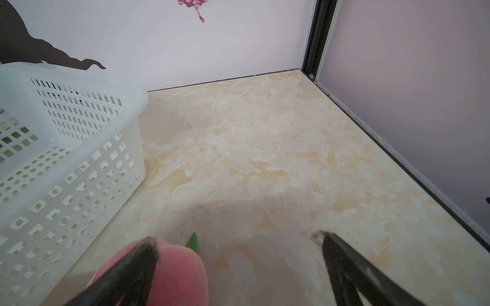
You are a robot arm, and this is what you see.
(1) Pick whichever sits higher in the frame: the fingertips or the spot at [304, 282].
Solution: In the frame, the fingertips appear higher than the spot at [304, 282].
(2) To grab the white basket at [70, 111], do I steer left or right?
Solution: It's left for the white basket at [70, 111].
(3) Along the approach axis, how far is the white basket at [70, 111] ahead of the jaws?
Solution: 16 centimetres along the approach axis.
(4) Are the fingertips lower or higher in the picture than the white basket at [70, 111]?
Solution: The fingertips are lower in the picture.
